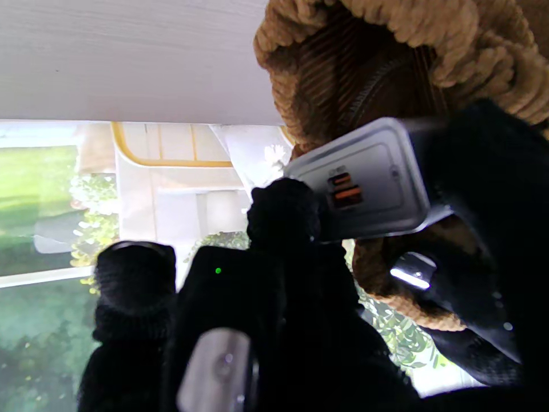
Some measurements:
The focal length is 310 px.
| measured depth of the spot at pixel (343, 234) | 10.2 cm. |
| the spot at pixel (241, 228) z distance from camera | 50.7 cm. |
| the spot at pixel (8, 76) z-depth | 29.8 cm. |
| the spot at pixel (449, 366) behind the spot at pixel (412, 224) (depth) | 64.2 cm. |
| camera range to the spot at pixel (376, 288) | 13.4 cm. |
